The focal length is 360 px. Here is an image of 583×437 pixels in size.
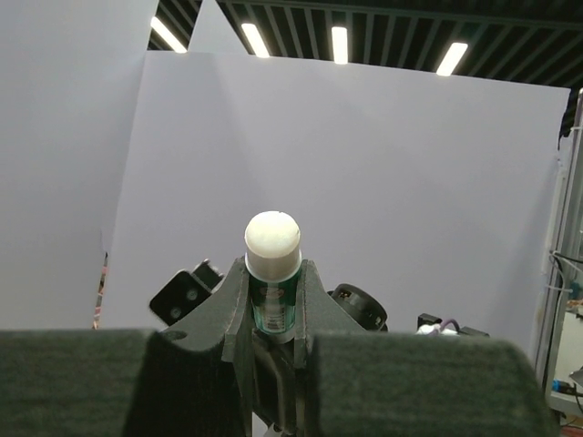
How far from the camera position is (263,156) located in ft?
2.733

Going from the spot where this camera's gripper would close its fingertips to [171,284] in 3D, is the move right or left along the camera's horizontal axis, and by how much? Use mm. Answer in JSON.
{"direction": "left", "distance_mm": 91}

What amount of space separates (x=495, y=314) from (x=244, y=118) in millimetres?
710

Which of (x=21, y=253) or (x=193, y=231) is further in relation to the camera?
(x=193, y=231)

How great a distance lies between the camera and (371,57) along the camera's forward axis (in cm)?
295.5

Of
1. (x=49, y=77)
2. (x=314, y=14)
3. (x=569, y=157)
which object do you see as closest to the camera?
(x=49, y=77)

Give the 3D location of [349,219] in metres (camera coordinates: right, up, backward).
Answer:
(0.123, 0.007, -0.803)

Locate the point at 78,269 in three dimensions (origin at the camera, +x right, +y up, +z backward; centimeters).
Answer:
(-52.1, -11.1, -85.4)

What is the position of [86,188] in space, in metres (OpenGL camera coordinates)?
(-0.480, 0.080, -0.815)

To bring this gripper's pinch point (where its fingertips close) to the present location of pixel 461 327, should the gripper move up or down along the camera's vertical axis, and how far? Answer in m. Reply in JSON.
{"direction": "down", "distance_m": 0.207}

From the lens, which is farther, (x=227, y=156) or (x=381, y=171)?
(x=227, y=156)

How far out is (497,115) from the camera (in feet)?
2.441

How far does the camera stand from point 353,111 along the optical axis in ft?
2.594

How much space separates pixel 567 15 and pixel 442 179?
2.081m

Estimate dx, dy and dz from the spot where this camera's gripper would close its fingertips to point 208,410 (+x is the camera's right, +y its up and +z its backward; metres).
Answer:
(-0.006, -0.009, 0.096)

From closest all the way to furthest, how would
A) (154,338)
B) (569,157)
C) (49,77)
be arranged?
(154,338) → (49,77) → (569,157)

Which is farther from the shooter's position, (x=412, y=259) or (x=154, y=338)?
(x=412, y=259)

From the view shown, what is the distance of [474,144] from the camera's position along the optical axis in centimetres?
75.3

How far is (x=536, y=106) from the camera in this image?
73.5 centimetres

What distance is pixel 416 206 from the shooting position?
77.7 centimetres

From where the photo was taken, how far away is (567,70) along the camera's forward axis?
2.563 m

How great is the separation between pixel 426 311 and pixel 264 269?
2.466 ft

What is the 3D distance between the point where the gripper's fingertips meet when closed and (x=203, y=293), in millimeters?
166

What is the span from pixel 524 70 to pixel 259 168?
110.22 inches

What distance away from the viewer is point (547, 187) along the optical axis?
73.8 centimetres

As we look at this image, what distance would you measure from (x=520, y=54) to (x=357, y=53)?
117.5cm

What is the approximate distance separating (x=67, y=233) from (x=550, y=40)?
281.6 centimetres
